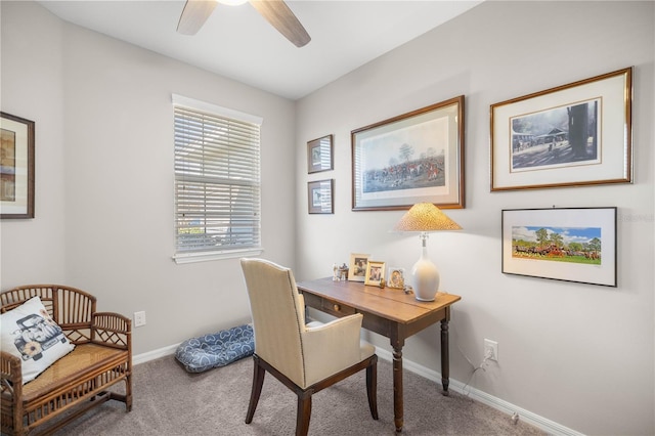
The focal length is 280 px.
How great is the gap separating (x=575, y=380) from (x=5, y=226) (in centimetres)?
334

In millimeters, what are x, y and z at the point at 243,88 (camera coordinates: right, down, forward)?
(-877, -1345, 2922)

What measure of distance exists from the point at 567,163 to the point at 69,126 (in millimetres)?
3203

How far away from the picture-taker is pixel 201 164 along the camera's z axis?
8.74 feet

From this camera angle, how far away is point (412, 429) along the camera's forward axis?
5.26 feet

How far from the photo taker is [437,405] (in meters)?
1.80

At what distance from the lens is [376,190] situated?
2467 mm

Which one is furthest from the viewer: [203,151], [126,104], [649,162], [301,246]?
[301,246]

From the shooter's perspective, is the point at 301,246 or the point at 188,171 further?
the point at 301,246

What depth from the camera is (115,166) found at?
7.24 feet

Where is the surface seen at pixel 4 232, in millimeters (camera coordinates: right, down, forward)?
(-1903, 87, 1657)

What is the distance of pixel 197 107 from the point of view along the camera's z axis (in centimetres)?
260

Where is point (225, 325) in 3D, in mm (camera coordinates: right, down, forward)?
(-1014, 1075, 2801)

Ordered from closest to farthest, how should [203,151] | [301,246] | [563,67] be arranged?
[563,67]
[203,151]
[301,246]

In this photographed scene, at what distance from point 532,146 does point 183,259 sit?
275 centimetres

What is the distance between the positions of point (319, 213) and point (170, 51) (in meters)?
1.95

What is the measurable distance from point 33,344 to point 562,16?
131 inches

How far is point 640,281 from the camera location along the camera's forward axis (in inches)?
52.6

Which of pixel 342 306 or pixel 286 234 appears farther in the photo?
pixel 286 234

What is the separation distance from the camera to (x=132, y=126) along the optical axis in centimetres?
228

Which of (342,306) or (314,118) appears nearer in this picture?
(342,306)

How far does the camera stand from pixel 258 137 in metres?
3.05

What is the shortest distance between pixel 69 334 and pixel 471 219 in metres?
2.78
